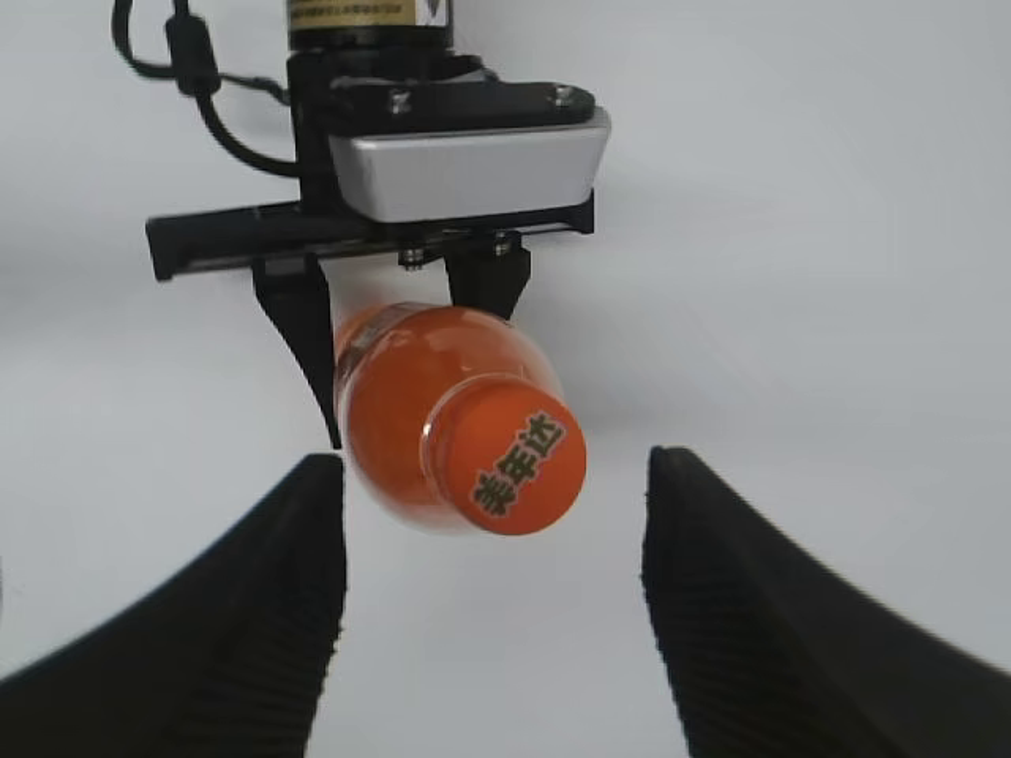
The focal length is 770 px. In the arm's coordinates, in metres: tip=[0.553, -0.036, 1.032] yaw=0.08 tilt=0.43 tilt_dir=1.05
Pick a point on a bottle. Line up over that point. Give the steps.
Bottle: at (462, 433)
Spot straight below the gripper: (460, 470)
Gap right in the image ≈ 0.001 m
Gap up in the image ≈ 0.007 m
Image right, in the arm's axes = (cos(yaw), sin(yaw)) = (cos(0.08), sin(0.08)) = (0.997, 0.080)
Image up, in the arm's axes = (-sin(yaw), cos(yaw)) = (-0.080, 0.997)
Move = gap right · image right + gap up · image up = 0.001 · (0.997, 0.080) + 0.007 · (-0.080, 0.997) = (0.000, 0.007) m
New position = tip + move = (0.553, -0.036) + (0.000, 0.007) = (0.553, -0.029) m
Length of the move = √(0.000² + 0.007²) = 0.007 m
Already lined up (within 0.02 m)? 0.007 < 0.02, so yes
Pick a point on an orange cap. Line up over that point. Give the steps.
Orange cap: at (507, 449)
Spot straight below the gripper: (460, 470)
Gap right in the image ≈ 0.009 m
Gap up in the image ≈ 0.003 m
Image right, in the arm's axes = (cos(yaw), sin(yaw)) = (cos(0.08), sin(0.08)) = (0.997, 0.080)
Image up, in the arm's axes = (-sin(yaw), cos(yaw)) = (-0.080, 0.997)
Move = gap right · image right + gap up · image up = 0.009 · (0.997, 0.080) + 0.003 · (-0.080, 0.997) = (0.009, 0.004) m
New position = tip + move = (0.553, -0.036) + (0.009, 0.004) = (0.562, -0.032) m
Length of the move = √(0.009² + 0.004²) = 0.010 m
Already lined up (within 0.02 m)? 0.010 < 0.02, so yes
